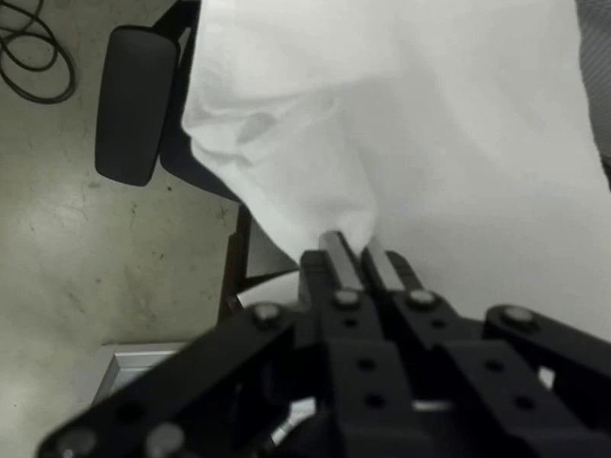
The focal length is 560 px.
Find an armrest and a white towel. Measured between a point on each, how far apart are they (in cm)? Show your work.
Armrest: at (142, 51), depth: about 74.9 cm
White towel: at (385, 119), depth: about 19.0 cm
Gap across the image: about 25.8 cm
Depth gap = 74.9 - 19.0 = 55.9 cm
Total distance = sqrt(gap across the image^2 + depth gap^2) = sqrt(25.8^2 + 55.9^2) = 61.6 cm
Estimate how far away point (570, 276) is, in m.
0.17
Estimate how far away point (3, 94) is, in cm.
163.3
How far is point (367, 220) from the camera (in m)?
0.17
